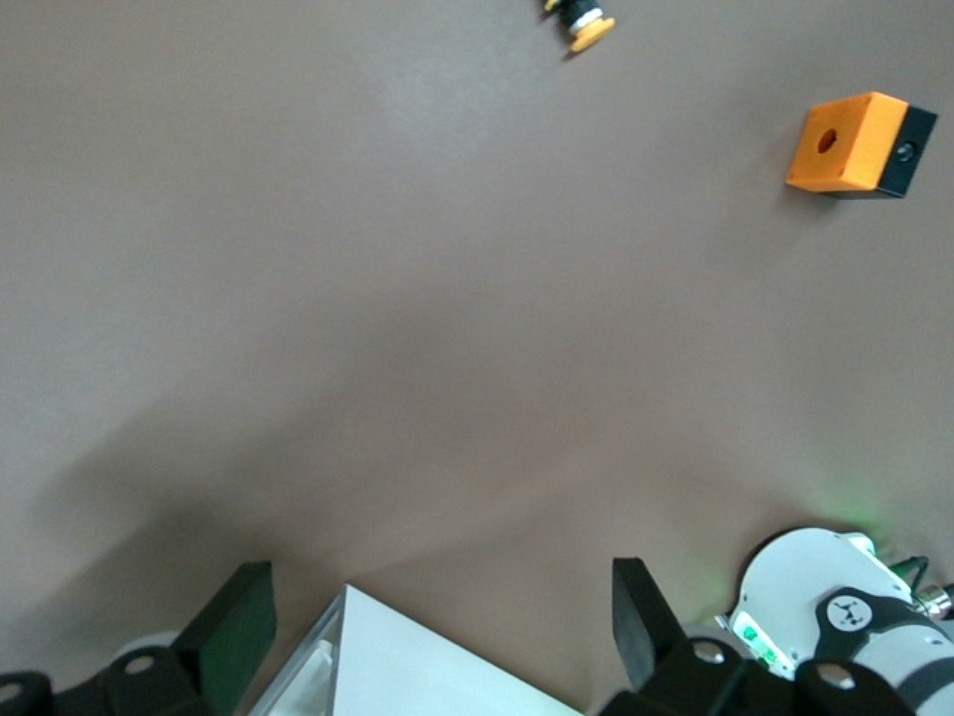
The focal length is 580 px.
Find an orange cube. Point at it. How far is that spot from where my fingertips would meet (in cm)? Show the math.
Where the fingertips would meet: at (442, 570), depth ≈ 16.4 cm
Orange cube: at (863, 145), depth ≈ 47.3 cm
Ahead = object depth - fingertip depth = 47.3 - 16.4 = 30.9 cm
Right of the fingertips ≈ 32.8 cm
Down from the fingertips ≈ -23.8 cm
Straight-line distance = √(ahead² + right² + down²) = √(30.9² + 32.8² + (-23.8)²) = 51.0 cm
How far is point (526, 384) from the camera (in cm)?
56.4
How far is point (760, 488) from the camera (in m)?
0.636
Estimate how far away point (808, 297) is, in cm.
58.3
